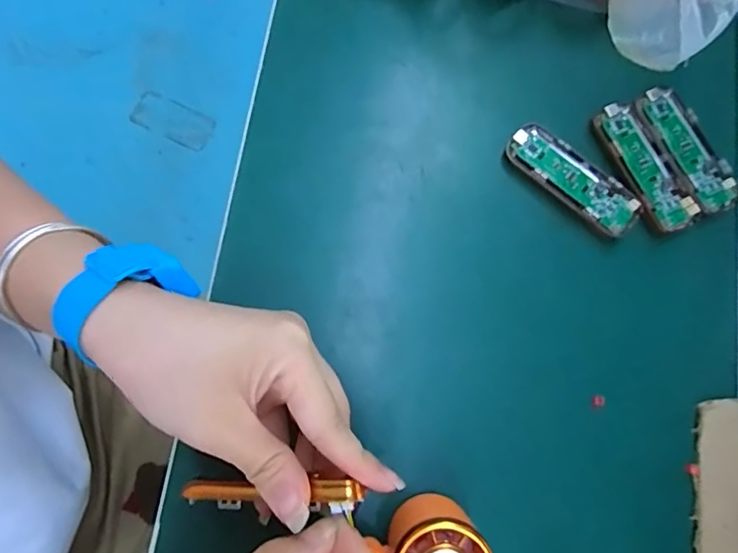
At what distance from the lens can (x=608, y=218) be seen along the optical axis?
0.960 feet

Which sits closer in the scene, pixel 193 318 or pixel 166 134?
pixel 193 318

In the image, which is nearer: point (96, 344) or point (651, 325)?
point (96, 344)

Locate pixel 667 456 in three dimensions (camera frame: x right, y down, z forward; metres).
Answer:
(0.163, 0.098, 0.280)

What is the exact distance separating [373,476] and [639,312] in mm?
188

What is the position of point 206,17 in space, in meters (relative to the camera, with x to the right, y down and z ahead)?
(-0.331, -0.526, 1.045)

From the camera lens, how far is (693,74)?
0.32 metres

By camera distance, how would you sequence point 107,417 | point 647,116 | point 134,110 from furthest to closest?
point 134,110 → point 107,417 → point 647,116

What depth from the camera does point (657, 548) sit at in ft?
0.89

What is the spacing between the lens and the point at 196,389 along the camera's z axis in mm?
202

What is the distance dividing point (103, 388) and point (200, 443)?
221 mm

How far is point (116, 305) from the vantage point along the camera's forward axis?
0.21 m

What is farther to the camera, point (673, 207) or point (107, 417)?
point (107, 417)

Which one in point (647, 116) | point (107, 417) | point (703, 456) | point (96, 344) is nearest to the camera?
point (96, 344)

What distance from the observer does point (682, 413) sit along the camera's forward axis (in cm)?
28.4

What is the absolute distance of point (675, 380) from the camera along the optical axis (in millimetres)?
289

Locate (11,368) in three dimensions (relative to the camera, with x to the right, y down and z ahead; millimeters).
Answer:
(-214, 55, 308)

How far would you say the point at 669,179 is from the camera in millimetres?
302

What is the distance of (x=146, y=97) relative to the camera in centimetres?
102.8

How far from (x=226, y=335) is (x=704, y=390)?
0.26 metres

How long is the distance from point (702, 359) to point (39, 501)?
0.36m

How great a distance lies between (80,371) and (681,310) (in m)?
0.41

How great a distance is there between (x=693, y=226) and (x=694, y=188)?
0.02m
